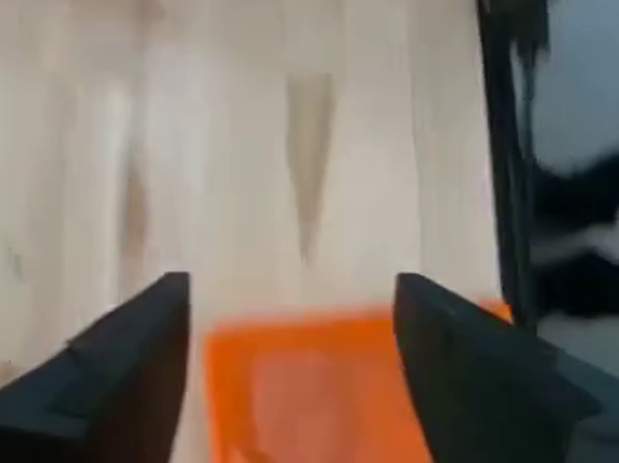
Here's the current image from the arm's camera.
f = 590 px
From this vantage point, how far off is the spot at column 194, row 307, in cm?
32.9 centimeters
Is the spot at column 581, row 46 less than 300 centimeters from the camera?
Yes
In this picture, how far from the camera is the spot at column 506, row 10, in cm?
42.9 centimeters
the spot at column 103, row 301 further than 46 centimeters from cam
No
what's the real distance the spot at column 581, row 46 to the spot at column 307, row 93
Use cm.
112.2 centimeters
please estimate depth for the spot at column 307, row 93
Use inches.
14.7 inches
